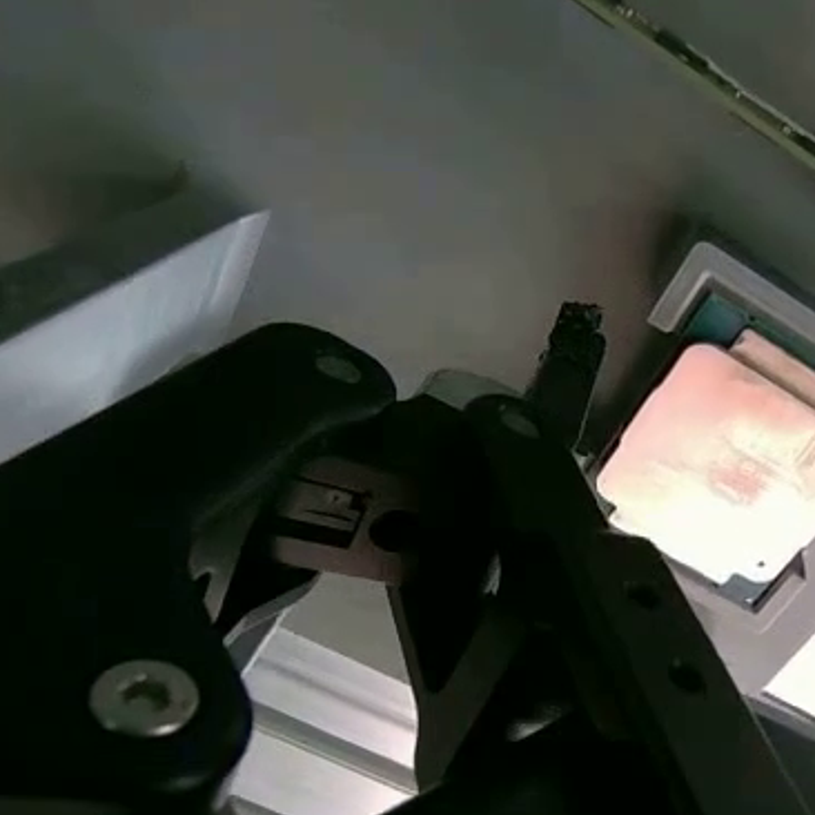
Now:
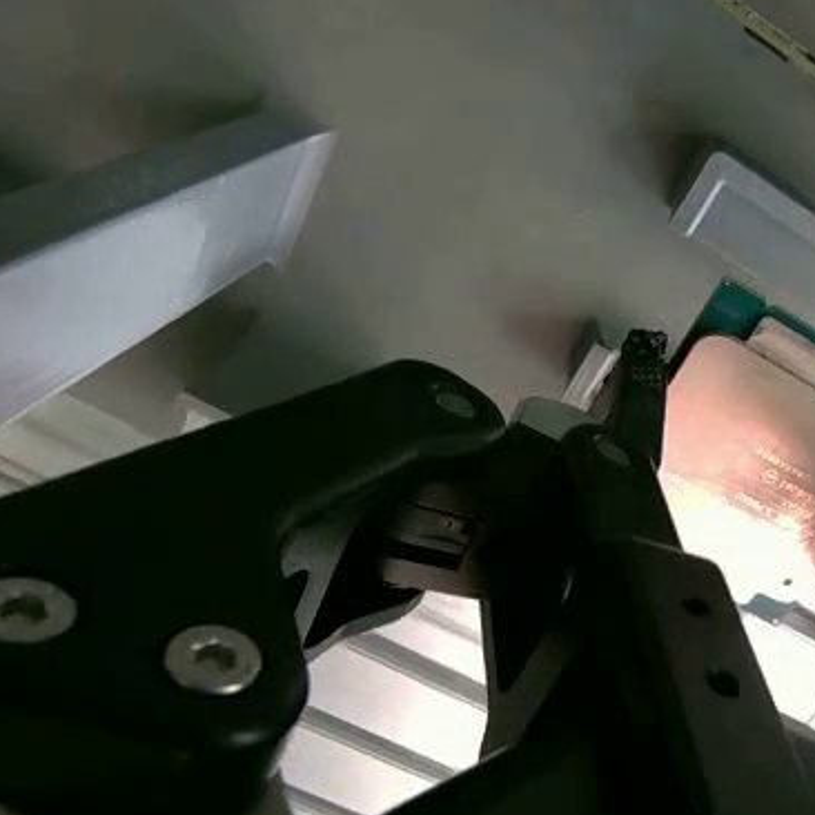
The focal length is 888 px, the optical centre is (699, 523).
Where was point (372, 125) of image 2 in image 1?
[311, 207]
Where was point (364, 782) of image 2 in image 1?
out of view
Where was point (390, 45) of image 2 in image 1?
[328, 119]
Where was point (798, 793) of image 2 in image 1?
on the gripper
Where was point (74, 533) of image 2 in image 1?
on the gripper
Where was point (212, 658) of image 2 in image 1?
on the gripper
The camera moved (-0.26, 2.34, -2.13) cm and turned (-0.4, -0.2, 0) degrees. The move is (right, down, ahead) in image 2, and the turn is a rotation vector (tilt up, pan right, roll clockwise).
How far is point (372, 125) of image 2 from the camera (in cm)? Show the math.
Match in image 1: (311, 207)
Lens distortion: small
With the camera's turn undone = (311, 207) rotated by (0.4, 0.2, 0) degrees = (314, 200)
Parallax in y = 200 − 125 = 75 px
Pixels from centre = 200 − 523 = -323 px
Depth = (focal length × move down − pixels from centre × move ahead) ÷ parallax = (888 × 2.34 − (-323) × (-2.13)) ÷ 75 = (2077.92 − 687.99) ÷ 75 = 1389.93 ÷ 75 = 18.5 cm
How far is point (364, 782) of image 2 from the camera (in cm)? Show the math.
Match in image 1: out of view, so can't triangulate
Depth by eye ≈ 29.8 cm
